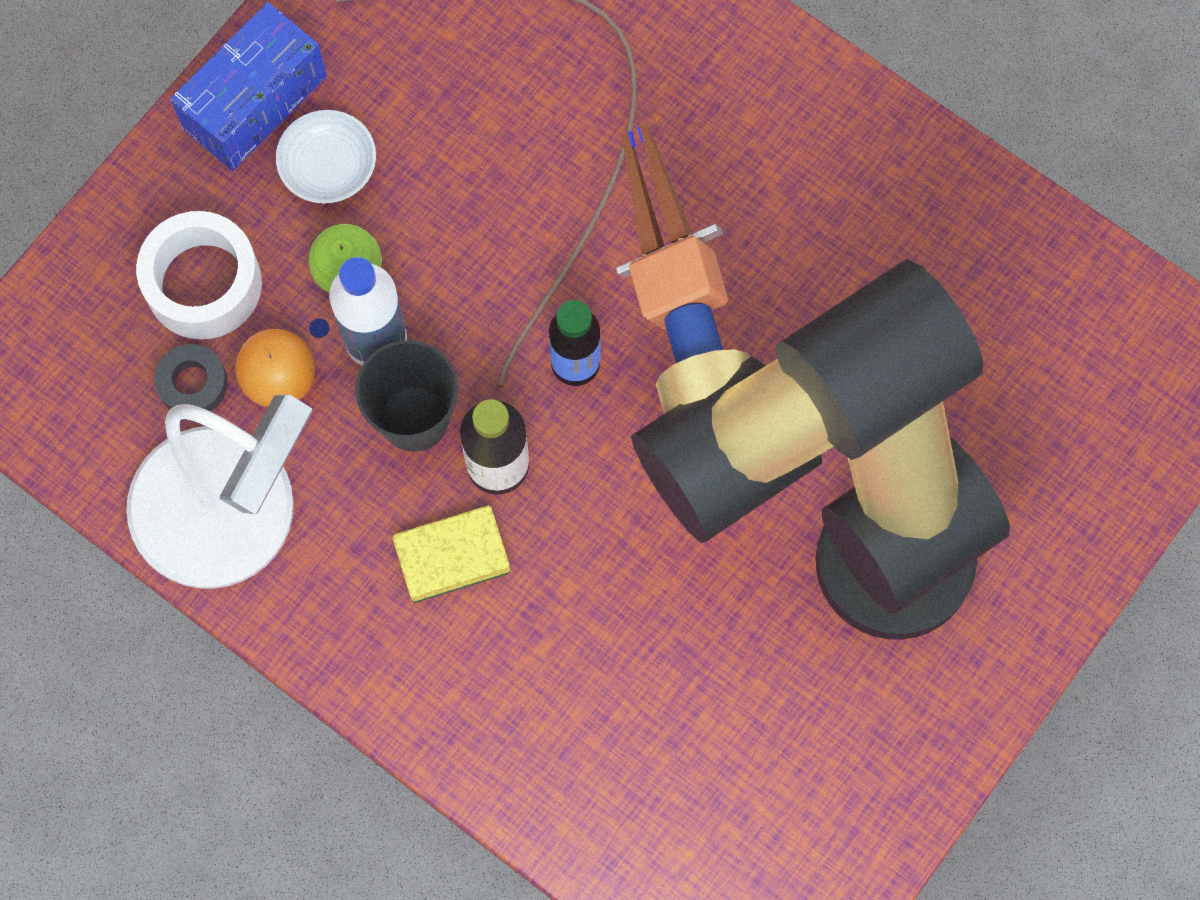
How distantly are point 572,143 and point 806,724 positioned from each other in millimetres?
581

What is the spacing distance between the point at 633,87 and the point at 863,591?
52.6 centimetres

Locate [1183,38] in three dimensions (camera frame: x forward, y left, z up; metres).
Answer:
(2.987, -0.721, 0.509)

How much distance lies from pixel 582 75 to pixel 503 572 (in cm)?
48.4

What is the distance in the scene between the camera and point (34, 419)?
217.6 centimetres

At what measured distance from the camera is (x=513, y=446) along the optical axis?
6.727 feet

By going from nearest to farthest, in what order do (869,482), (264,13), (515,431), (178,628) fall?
(869,482), (515,431), (264,13), (178,628)

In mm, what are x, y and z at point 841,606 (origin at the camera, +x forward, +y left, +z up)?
(2097, -210, -136)

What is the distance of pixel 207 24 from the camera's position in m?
2.992

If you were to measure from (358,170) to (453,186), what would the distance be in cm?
8.9

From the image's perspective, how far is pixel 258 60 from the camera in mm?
2191

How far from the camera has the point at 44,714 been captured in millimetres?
2764

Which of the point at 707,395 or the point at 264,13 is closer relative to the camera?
the point at 707,395

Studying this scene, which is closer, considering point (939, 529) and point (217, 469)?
point (939, 529)

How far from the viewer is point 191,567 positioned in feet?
6.960

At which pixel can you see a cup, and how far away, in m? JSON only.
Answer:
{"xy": [407, 394], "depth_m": 2.178}

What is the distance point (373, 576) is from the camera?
2138 millimetres

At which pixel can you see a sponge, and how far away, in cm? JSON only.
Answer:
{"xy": [451, 554], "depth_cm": 211.4}

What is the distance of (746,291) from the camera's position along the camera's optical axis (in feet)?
7.245
